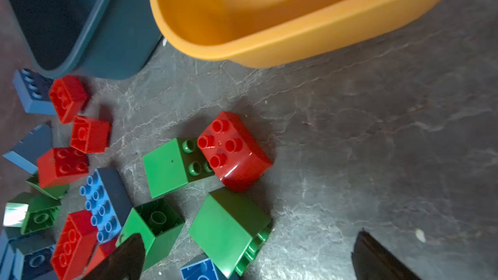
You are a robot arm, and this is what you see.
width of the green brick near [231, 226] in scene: 4 centimetres.
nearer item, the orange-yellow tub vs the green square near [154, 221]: The orange-yellow tub.
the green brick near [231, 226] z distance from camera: 14 centimetres.
